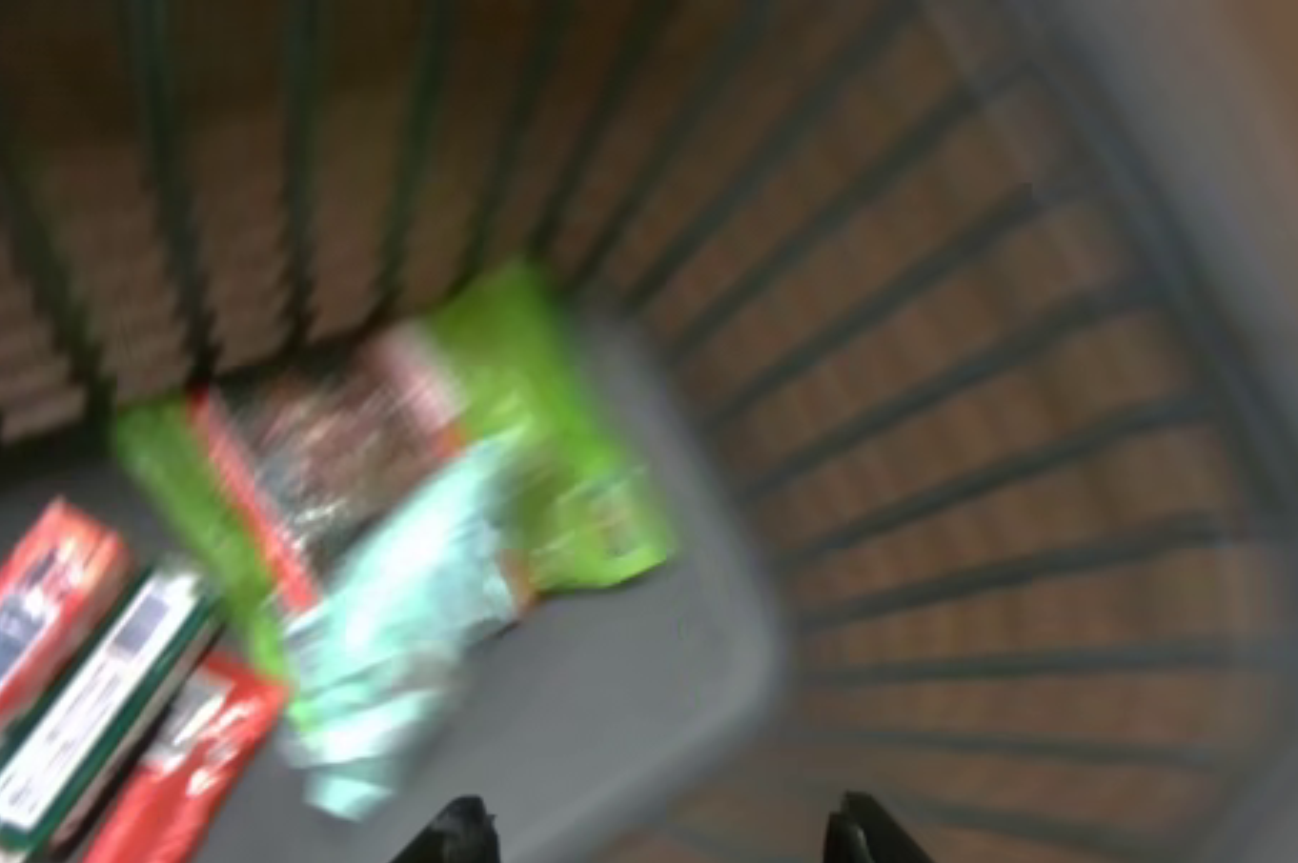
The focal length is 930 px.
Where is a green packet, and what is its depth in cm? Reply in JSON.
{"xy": [84, 727], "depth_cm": 28.9}
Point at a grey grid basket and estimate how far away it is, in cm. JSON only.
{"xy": [104, 198], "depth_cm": 23.7}
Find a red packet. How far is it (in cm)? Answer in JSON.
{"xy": [224, 712], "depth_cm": 32.7}
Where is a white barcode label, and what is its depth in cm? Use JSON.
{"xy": [21, 795], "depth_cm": 27.9}
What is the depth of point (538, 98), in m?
0.292
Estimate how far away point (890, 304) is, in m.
0.314
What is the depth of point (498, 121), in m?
0.292
